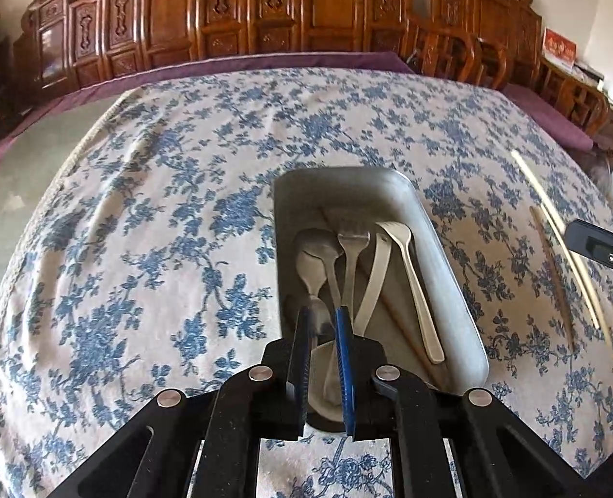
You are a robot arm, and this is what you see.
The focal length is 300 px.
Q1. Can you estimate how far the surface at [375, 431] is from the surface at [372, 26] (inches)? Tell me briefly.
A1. I get 54.6 inches.

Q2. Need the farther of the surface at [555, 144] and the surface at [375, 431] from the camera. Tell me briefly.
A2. The surface at [555, 144] is the farther one.

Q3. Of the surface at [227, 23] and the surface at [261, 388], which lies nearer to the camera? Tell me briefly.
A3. It's the surface at [261, 388].

